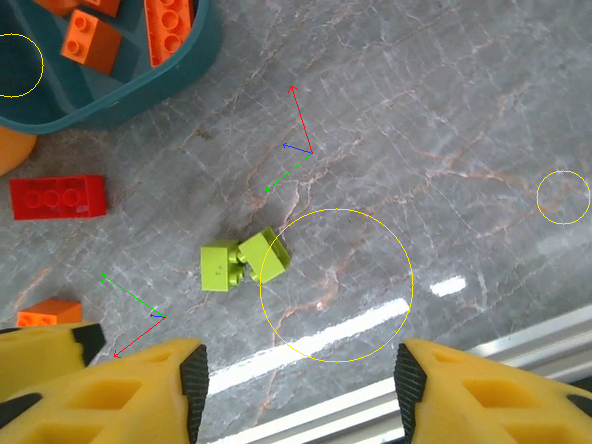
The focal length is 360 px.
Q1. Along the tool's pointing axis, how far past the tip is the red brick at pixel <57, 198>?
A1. 18.2 centimetres.

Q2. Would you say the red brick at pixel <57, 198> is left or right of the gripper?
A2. Going by the photo, left.

